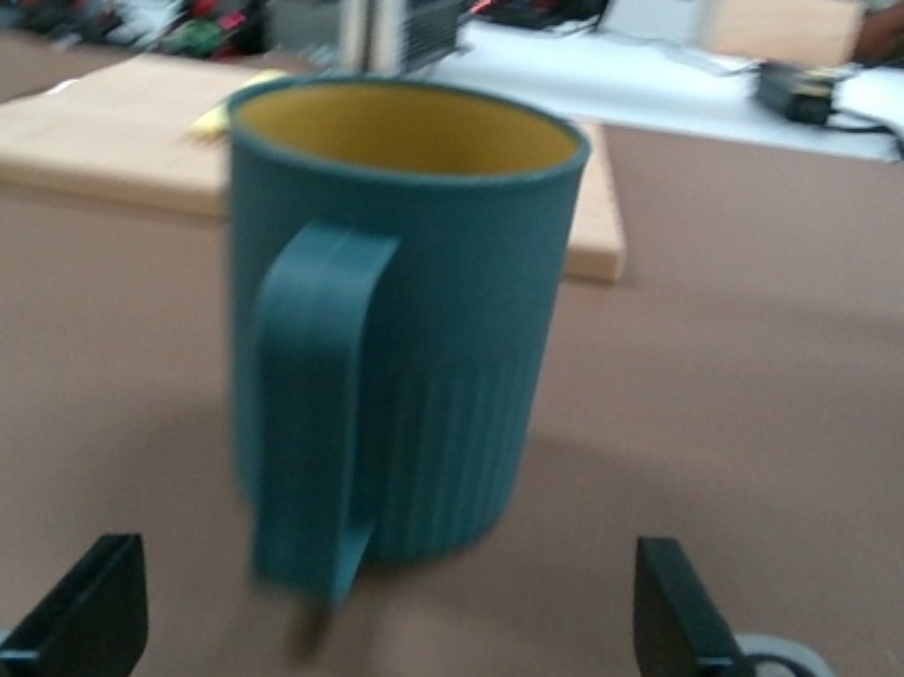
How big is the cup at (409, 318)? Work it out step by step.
True size ≈ 11.8 cm
Edges: (409, 82), (409, 560)
Size in the image = 560 - 82 = 478 px
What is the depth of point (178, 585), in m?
0.18
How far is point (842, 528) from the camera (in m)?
0.22
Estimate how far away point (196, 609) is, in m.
0.17
